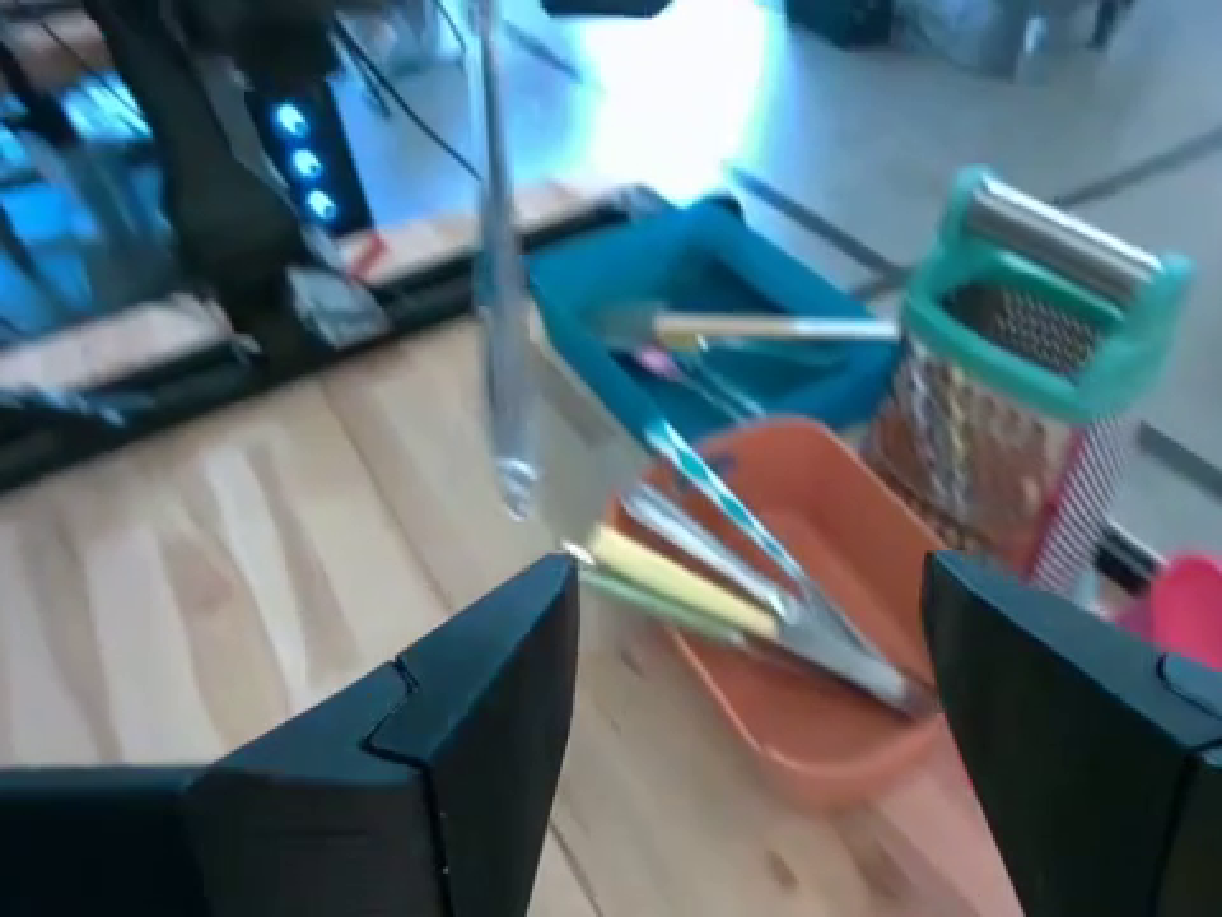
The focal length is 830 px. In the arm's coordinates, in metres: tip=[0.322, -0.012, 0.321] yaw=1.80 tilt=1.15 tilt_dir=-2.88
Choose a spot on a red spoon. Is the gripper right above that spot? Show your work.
Red spoon: at (1205, 627)
Going straight down, the gripper lands: below the picture
Offset right in the picture ~ 0.230 m
Offset up in the picture ~ 0.168 m
Picture right, in the arm's axes = (cos(yaw), sin(yaw)) = (cos(1.80), sin(1.80)) = (-0.227, 0.974)
Picture up, in the arm's axes = (-sin(yaw), cos(yaw)) = (-0.974, -0.227)
Move = offset right * picture right + offset up * picture up = 0.230 * (-0.227, 0.974) + 0.168 * (-0.974, -0.227) = (-0.216, 0.186) m
Goal = tip + move = (0.322, -0.012) + (-0.216, 0.186) = (0.106, 0.174) m
Distance to move = sqrt((-0.216)**2 + 0.186**2) = 0.285 m
Lined up (within 0.02 m)? 0.285 >= 0.02, so no
